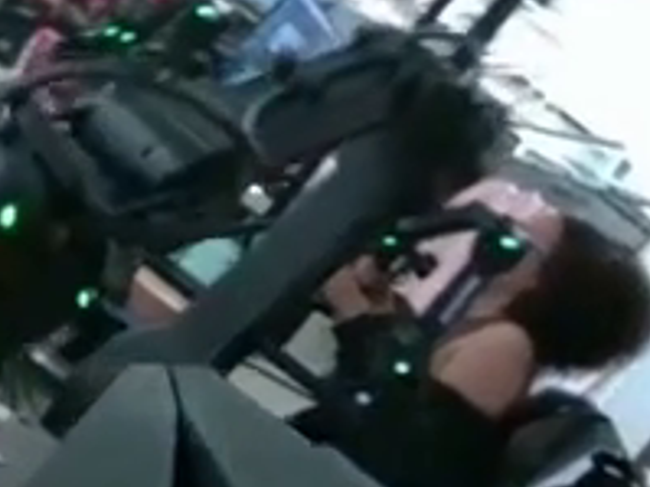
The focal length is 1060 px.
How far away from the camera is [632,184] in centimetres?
533.6

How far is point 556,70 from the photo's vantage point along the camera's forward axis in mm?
5251

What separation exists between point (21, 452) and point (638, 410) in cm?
454.2

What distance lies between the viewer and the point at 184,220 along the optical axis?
1.523 feet

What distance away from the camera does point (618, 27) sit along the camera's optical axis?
5.233 meters

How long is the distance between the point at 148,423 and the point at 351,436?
194.2 cm

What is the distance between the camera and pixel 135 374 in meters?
0.103

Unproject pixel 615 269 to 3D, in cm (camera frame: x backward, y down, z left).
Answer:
(-195.2, 4.4, -47.5)

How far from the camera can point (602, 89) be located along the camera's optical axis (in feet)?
17.316

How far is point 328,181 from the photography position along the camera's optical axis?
2.110 feet

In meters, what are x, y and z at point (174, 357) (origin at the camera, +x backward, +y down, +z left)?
(-0.636, 0.069, 0.092)

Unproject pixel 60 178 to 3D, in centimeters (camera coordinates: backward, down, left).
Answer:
(-42.8, -2.7, 11.0)

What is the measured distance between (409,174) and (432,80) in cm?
5.9

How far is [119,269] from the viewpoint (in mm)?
475

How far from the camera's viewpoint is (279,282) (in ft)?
2.103
